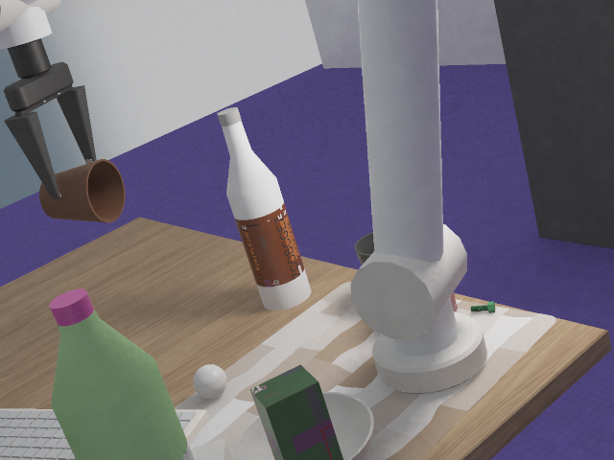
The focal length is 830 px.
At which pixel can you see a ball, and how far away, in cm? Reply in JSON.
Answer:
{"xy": [210, 381], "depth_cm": 102.7}

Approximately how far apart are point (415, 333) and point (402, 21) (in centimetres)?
33.8

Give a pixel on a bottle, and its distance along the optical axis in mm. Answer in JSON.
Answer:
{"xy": [263, 221], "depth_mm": 1177}

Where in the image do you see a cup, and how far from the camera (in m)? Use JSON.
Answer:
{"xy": [77, 197], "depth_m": 1.108}

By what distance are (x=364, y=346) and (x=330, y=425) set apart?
0.365 m

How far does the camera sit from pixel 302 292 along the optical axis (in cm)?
123.1

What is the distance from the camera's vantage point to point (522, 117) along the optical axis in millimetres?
2588

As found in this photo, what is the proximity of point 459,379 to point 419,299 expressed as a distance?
0.368ft

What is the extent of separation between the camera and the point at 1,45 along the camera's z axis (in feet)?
3.416

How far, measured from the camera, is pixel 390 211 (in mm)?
873

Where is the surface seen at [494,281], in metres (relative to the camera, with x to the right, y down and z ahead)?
(0.578, 0.158, 2.572)

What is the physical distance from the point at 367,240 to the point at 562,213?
64.37 inches

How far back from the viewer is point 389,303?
0.909 m

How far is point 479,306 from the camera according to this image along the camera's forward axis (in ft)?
3.483

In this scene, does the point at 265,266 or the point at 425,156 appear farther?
the point at 265,266

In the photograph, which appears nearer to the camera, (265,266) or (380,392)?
(380,392)

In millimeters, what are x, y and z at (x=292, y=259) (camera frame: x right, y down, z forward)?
(-22, 43, 1211)

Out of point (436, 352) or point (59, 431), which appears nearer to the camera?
point (436, 352)

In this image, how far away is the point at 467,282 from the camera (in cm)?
261.3

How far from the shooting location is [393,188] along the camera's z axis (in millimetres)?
858
